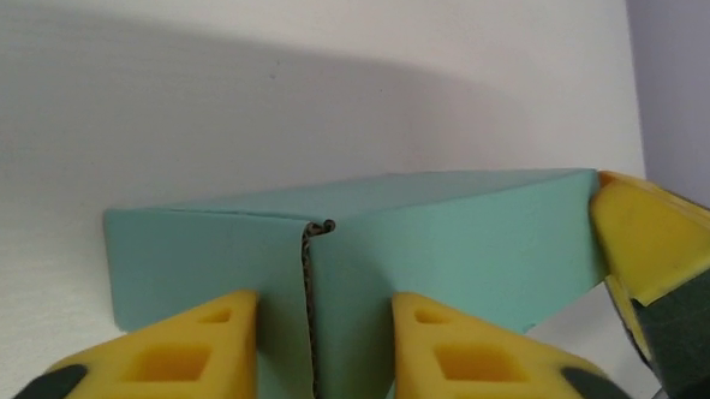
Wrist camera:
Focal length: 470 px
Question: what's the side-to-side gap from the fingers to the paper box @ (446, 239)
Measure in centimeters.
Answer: Right: 2.5 cm.

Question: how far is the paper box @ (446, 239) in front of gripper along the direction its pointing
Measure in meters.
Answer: 0.015 m.

